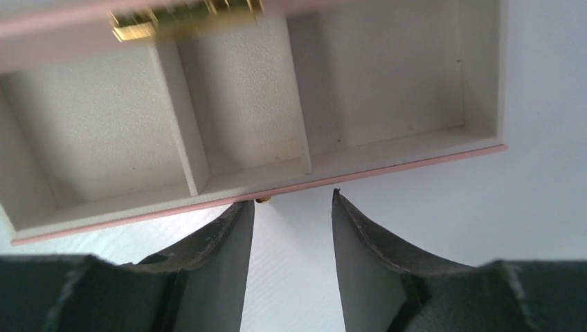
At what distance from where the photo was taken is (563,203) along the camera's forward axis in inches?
6.80

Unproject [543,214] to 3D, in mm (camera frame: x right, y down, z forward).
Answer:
(146, 29, 174)

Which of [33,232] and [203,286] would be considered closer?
[203,286]

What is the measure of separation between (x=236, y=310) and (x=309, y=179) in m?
0.060

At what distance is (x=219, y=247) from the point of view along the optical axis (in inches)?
3.25

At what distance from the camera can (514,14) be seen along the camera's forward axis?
14.4cm

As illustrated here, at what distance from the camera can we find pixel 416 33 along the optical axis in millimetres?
138

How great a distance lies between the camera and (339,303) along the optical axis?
18.5 cm

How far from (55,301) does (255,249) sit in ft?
0.479

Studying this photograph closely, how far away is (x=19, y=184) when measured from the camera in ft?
0.442

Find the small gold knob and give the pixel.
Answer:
[262,201]

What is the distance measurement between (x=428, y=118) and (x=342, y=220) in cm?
7.4

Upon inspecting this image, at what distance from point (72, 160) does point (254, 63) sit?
3.99 inches

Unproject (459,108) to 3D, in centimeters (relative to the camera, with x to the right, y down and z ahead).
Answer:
(8.3, -3.0, 15.1)

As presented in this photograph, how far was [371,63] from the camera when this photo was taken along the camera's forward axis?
0.460ft

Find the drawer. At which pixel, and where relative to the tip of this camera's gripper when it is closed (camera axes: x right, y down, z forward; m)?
[387,149], offset (0.046, -0.025, -0.007)

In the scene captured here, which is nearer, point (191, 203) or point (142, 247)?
point (191, 203)

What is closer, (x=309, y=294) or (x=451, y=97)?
(x=451, y=97)

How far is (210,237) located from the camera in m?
0.090
